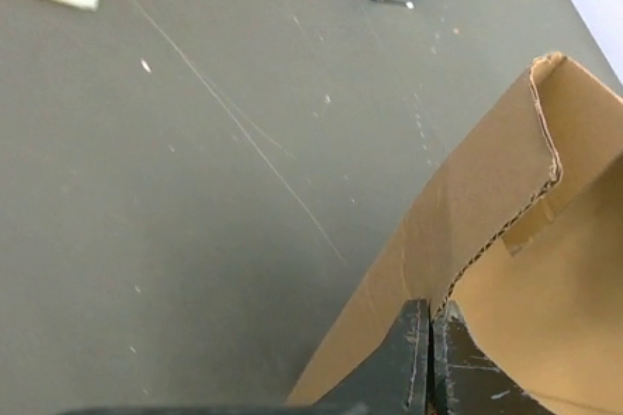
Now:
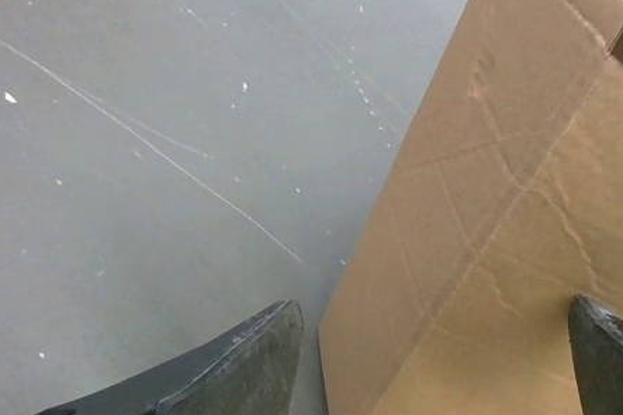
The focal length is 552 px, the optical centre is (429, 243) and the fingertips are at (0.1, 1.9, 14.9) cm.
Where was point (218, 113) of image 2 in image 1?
[302, 118]
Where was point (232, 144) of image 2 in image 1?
[309, 148]
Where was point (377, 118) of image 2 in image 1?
[427, 153]
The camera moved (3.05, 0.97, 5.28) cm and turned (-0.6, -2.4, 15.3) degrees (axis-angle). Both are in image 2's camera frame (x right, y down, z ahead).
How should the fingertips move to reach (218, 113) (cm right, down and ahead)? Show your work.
Same point in image 1: (302, 118)
Lens distortion: small
With the camera's turn undone = (302, 118) rotated by (0.6, 2.4, -15.3) degrees = (297, 148)
Parallax in x = 297 - 218 = 79 px
Pixels from centre = 297 - 429 = -132 px
Depth = (focal length × move right - pixels from centre × move ahead) / parallax = (552 × 3.05 - (-132) × 5.28) / 79 = (1683.6 - (-696.96)) / 79 = 2380.56 / 79 = 30.1 cm
Right of the camera = (x - centre x) × depth / focal length = (218 - 429) × 30.1 / 552 = -11.5 cm
Down from the camera = (y - centre y) × depth / focal length = (113 - 243) × 30.1 / 552 = -7.1 cm
Offset = (right, down, depth) - fingertips = (-11.5, -7.1, 30.1) - (0.1, 1.9, 14.9) = (-11.6, -9.0, 15.2) cm
Between the fingers? no
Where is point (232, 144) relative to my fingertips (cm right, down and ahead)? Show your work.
Same point in image 1: (309, 148)
Lens distortion: small
With the camera's turn undone = (309, 148) rotated by (0.6, 2.4, -15.3) degrees = (311, 175)
Parallax in x = 311 - 232 = 79 px
Pixels from centre = 311 - 429 = -118 px
Depth = (focal length × move right - pixels from centre × move ahead) / parallax = (552 × 3.05 - (-118) × 5.28) / 79 = (1683.6 - (-623.04)) / 79 = 2306.64 / 79 = 29.2 cm
Right of the camera = (x - centre x) × depth / focal length = (232 - 429) × 29.2 / 552 = -10.4 cm
Down from the camera = (y - centre y) × depth / focal length = (144 - 243) × 29.2 / 552 = -5.2 cm
Offset = (right, down, depth) - fingertips = (-10.4, -5.2, 29.2) - (0.1, 1.9, 14.9) = (-10.5, -7.1, 14.3) cm
Between the fingers? no
